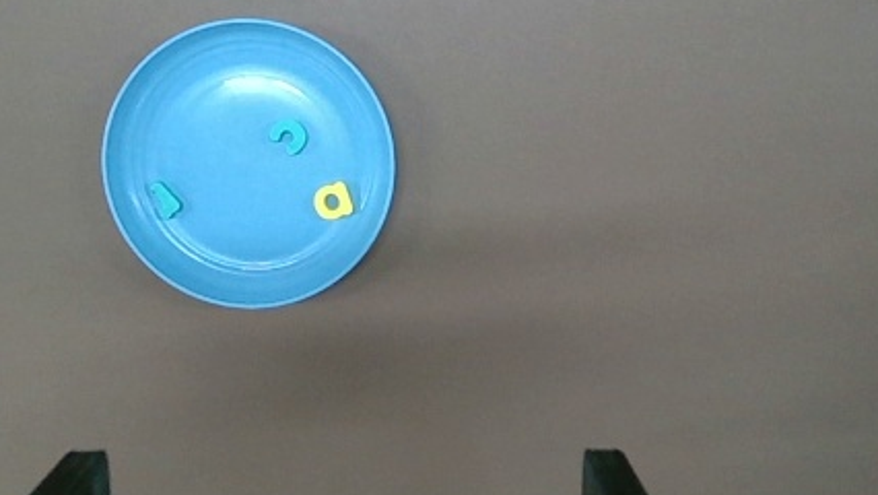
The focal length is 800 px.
**The blue plate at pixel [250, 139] left of the gripper? Return a boolean.**
True

**How far past the fingertips, in the pointing direction, is the blue plate?**
0.400 meters.

**Teleop question: on the wrist feed, do I drive up or down to aim at the blue plate?**
Up.

